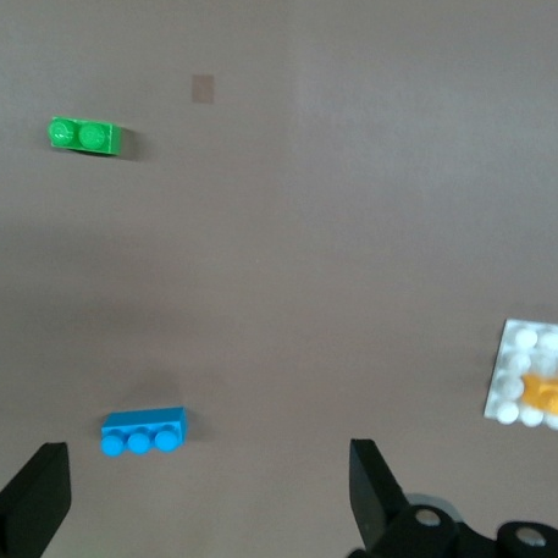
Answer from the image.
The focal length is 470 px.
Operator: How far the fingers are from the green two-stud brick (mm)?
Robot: Approximately 405mm
